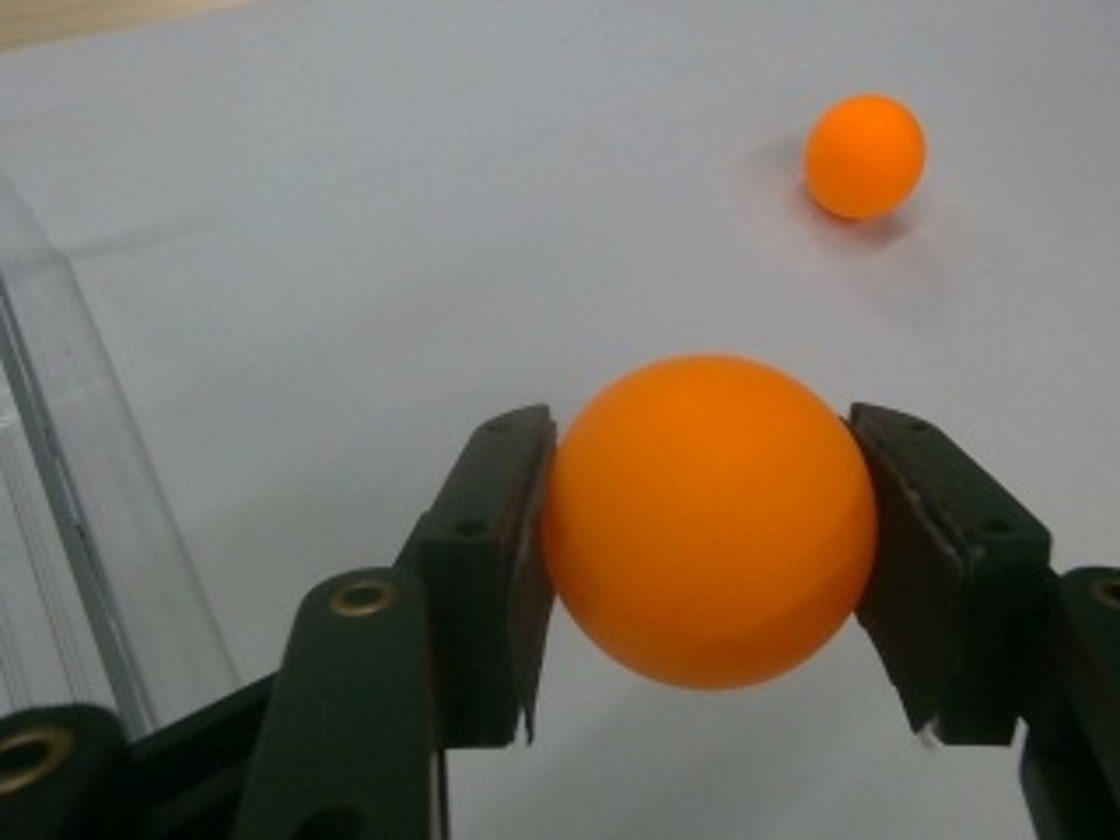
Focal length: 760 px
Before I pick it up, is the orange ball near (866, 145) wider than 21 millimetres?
Yes

